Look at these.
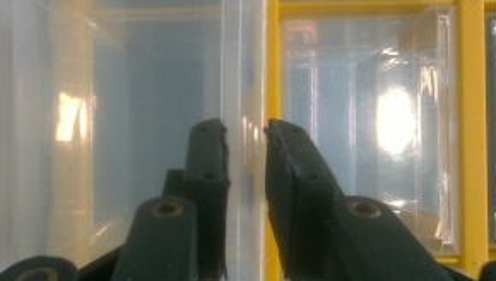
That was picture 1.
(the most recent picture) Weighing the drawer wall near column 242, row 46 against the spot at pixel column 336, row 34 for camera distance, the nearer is the drawer wall near column 242, row 46.
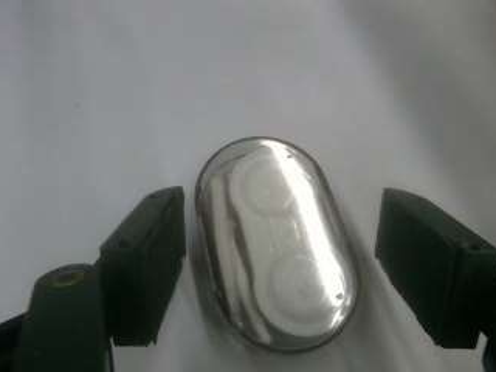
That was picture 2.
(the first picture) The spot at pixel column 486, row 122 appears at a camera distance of 183 mm.
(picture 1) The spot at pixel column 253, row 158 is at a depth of 92 mm.
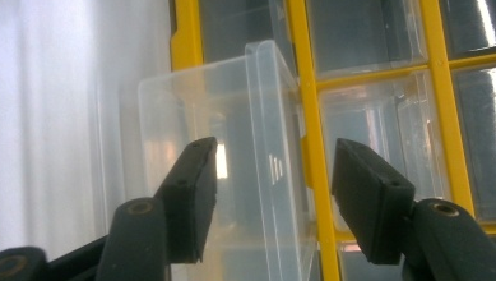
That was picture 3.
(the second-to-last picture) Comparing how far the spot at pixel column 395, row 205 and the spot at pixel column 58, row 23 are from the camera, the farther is the spot at pixel column 58, row 23.
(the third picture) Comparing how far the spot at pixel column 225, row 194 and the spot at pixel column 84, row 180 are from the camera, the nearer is the spot at pixel column 84, row 180.
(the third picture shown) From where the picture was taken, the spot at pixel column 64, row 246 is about 127 mm away.
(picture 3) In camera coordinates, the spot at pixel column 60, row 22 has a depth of 139 mm.
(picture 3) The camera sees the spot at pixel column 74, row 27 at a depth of 146 mm.
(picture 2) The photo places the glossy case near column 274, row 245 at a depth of 94 mm.
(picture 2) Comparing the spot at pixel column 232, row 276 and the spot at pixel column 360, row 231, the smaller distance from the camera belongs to the spot at pixel column 232, row 276.
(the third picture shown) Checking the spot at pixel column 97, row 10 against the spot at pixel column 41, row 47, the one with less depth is the spot at pixel column 41, row 47.
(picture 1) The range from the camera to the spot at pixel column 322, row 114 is 192 mm.
